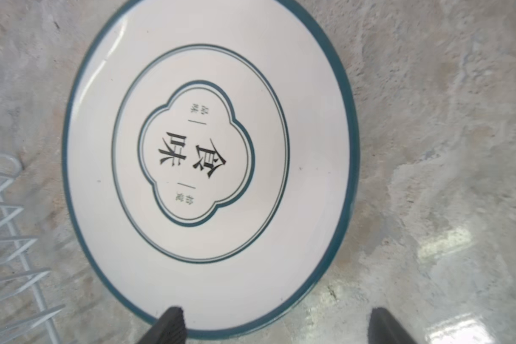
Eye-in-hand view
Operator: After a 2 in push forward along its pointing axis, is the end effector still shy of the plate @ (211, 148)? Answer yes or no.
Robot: yes
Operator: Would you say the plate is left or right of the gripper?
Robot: left
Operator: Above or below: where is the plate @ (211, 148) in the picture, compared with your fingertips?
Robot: above
